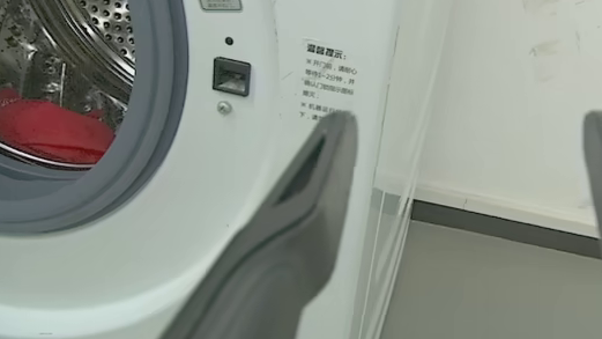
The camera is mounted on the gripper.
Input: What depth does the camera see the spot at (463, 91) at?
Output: 92.2 cm
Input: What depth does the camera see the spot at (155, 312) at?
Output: 45.9 cm
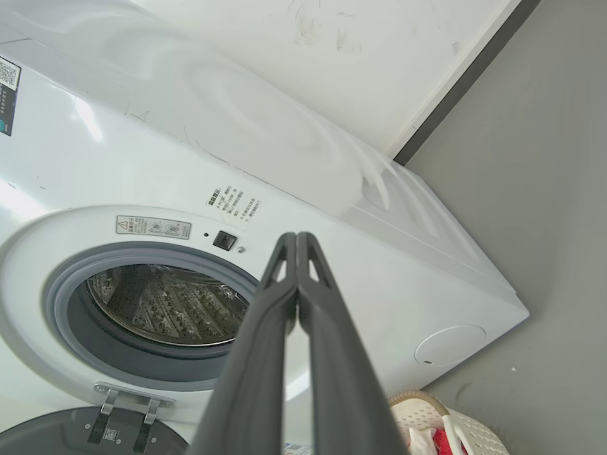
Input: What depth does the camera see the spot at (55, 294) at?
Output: 39.9 cm
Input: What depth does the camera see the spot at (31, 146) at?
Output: 26.9 cm
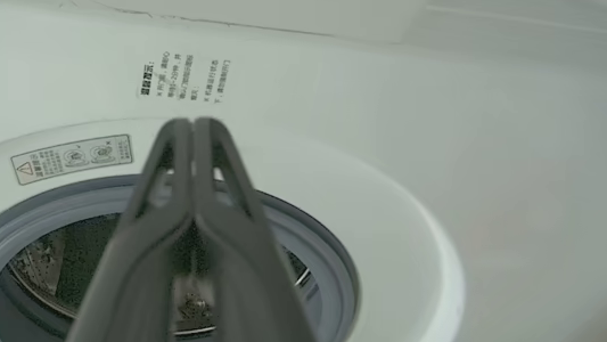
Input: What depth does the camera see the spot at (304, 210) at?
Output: 42.0 cm
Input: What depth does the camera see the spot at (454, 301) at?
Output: 50.0 cm
